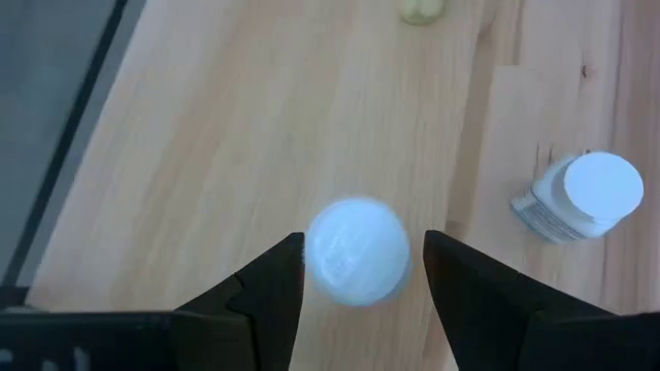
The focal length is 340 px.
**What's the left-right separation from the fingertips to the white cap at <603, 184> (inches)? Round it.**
Right 6 in.

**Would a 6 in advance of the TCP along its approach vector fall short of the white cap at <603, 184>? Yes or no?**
No.

